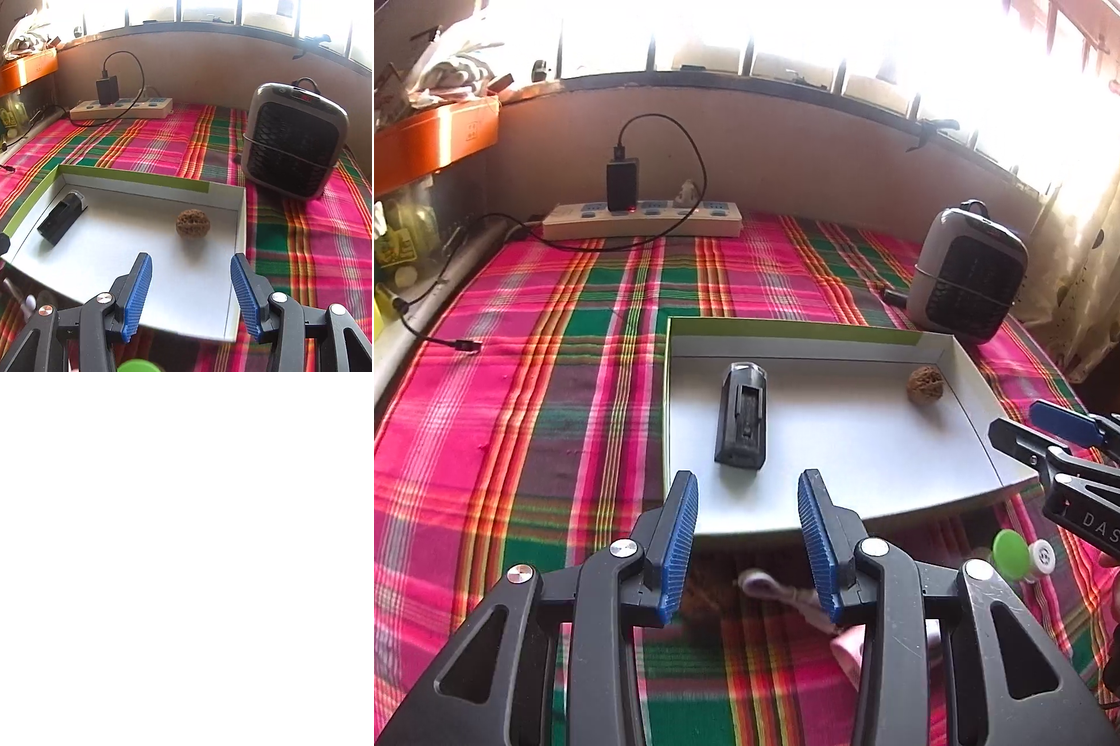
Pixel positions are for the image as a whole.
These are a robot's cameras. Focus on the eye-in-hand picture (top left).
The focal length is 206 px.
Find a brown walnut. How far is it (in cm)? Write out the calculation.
Position in the image: (193, 224)
Opposite edges: (175, 223), (210, 223)
Size in the image = 210 − 175 = 35 px
Physical size ≈ 3.1 cm
Depth = focal length × physical size ÷ size in the image = 206 × 3.1 ÷ 35 = 18.2 cm
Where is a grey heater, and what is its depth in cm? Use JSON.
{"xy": [291, 142], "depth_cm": 19.6}
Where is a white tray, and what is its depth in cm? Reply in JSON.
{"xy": [224, 196], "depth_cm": 21.5}
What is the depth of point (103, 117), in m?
0.412
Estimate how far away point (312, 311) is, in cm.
6.8
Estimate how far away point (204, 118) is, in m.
0.413
